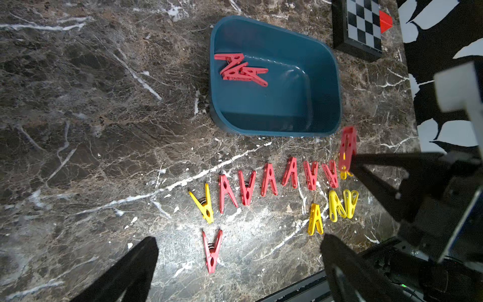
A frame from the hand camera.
**Question:** State the lateral offset of the red clothespin near [212, 249] with respect to the gripper tips.
**Answer:** 1.5 inches to the left

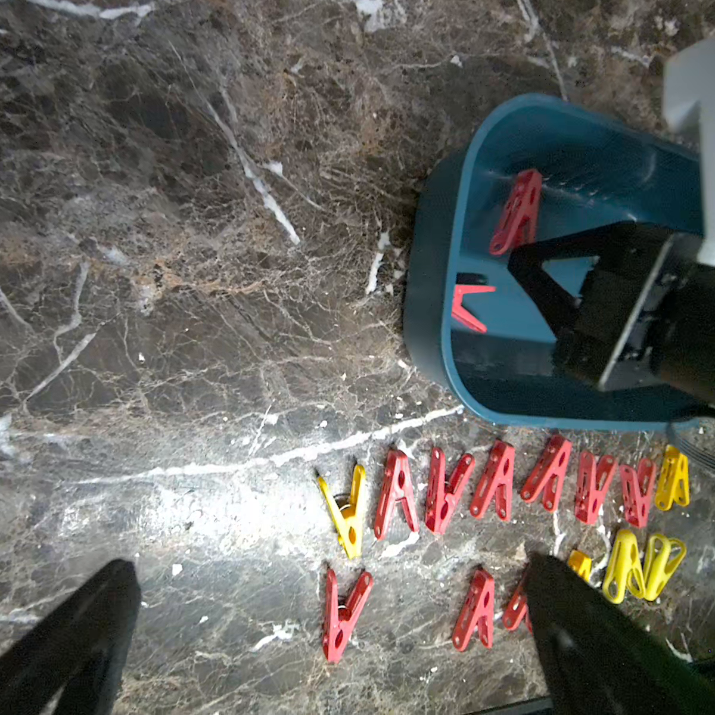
**Question:** State the lateral offset of the red clothespin near [342, 616] with respect to the gripper tips.
**Answer:** 0.4 inches to the right

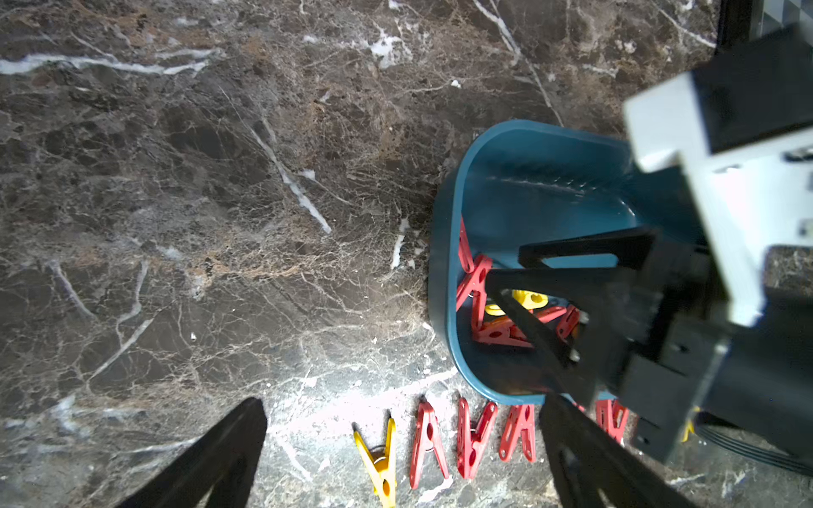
**Question:** State the lateral offset of the red clothespin near [470, 443] with respect to the gripper tips.
**Answer:** 2.2 inches to the right

